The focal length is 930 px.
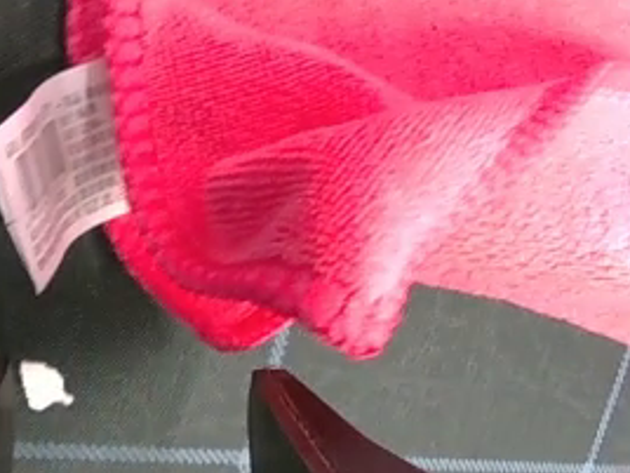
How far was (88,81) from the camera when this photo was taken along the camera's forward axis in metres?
0.134

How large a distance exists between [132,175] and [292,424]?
0.043m

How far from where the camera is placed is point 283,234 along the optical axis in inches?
5.04

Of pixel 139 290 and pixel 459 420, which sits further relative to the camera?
pixel 459 420

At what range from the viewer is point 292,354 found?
0.593 feet

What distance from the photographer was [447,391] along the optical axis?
20.8 cm

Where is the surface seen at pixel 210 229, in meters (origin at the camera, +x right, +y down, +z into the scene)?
(-0.015, -0.001, 0.133)

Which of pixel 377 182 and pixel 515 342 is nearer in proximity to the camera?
pixel 377 182

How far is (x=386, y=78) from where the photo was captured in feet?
0.542

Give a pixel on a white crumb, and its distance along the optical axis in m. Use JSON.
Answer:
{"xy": [45, 387], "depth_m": 0.151}

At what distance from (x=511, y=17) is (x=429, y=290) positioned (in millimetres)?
56

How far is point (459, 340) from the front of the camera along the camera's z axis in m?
0.206

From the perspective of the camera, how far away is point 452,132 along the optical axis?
134mm

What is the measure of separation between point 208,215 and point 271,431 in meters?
0.033

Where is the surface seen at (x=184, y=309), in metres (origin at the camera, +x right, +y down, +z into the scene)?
(-0.022, 0.012, 0.156)

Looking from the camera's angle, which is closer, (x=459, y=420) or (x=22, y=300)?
(x=22, y=300)

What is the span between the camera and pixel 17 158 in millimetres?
127

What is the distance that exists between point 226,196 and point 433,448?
100mm
